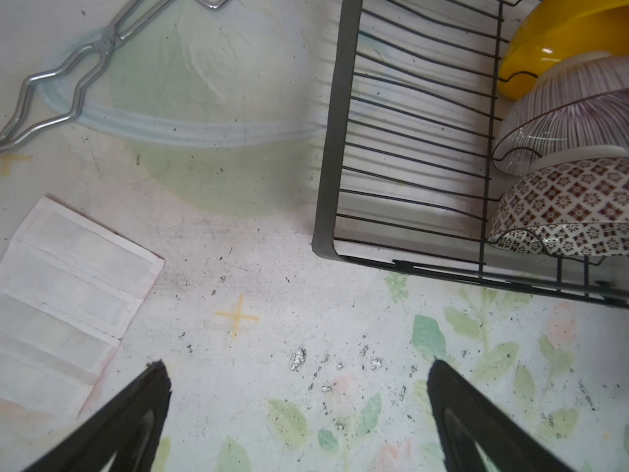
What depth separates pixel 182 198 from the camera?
0.195m

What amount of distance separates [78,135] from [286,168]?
15.0cm

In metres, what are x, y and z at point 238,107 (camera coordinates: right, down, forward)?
(-0.062, -0.096, 0.207)

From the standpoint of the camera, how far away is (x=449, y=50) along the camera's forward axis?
0.260 metres

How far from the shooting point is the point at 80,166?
0.581 feet

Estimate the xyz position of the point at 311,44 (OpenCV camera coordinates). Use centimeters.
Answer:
(-0.3, -15.5, 22.4)

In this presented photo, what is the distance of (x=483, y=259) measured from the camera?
26.8 centimetres

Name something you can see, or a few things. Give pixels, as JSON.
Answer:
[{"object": "black wire dish rack", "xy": [325, 163]}]

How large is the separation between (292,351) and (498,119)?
0.941ft

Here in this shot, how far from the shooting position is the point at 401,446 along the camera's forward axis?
0.241 meters

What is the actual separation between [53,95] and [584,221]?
0.357m

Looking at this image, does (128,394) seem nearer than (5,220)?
Yes

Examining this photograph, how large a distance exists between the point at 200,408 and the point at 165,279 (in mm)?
94

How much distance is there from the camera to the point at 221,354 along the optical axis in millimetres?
201

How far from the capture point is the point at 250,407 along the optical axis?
207 millimetres

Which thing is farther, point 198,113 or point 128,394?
point 198,113

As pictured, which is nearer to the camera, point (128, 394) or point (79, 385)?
point (128, 394)

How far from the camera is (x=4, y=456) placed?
164mm
